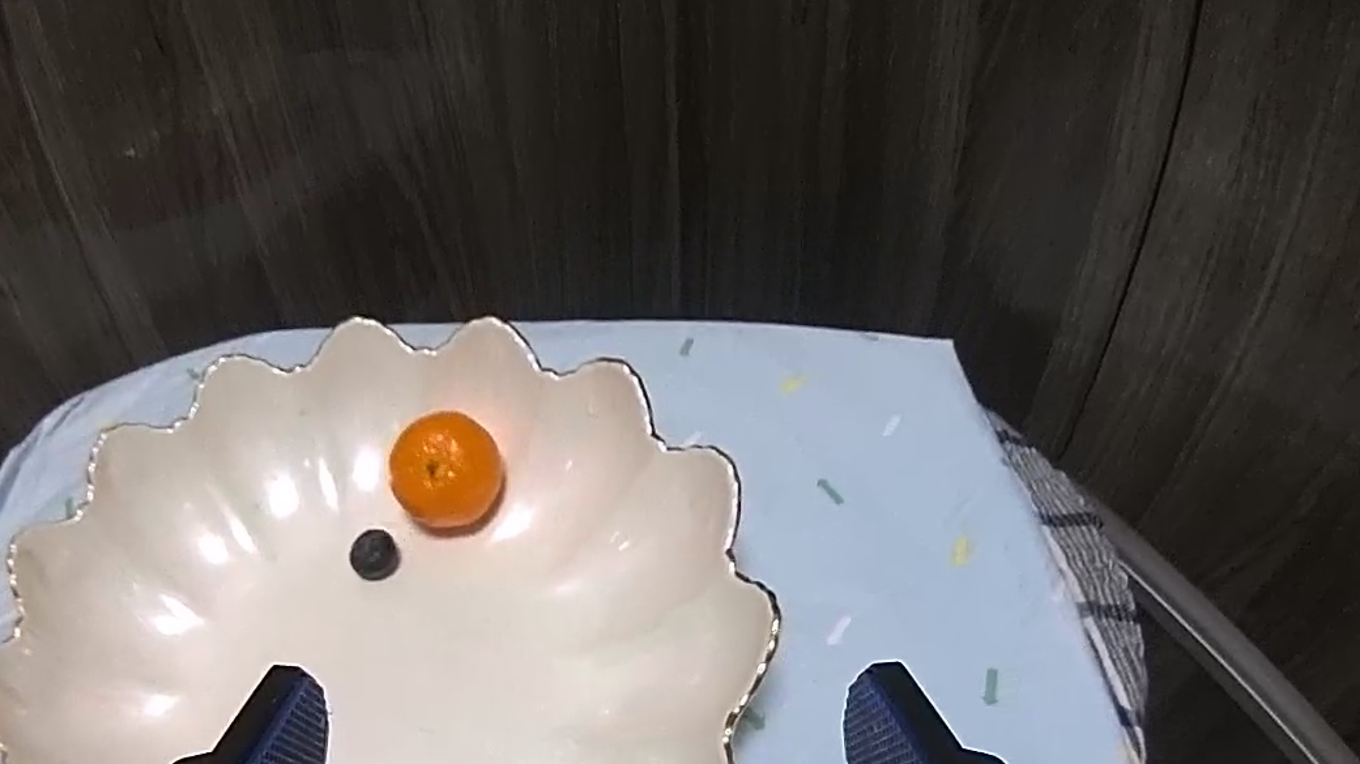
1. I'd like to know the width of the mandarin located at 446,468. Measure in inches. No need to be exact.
around 2 inches
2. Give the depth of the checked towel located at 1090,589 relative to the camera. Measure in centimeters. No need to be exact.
around 29 centimeters
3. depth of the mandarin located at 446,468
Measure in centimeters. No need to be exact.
around 31 centimeters
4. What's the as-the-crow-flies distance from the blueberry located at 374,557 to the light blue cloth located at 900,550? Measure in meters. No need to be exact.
around 0.22 meters
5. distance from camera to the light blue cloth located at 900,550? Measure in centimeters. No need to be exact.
around 32 centimeters
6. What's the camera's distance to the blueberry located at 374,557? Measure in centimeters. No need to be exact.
around 32 centimeters
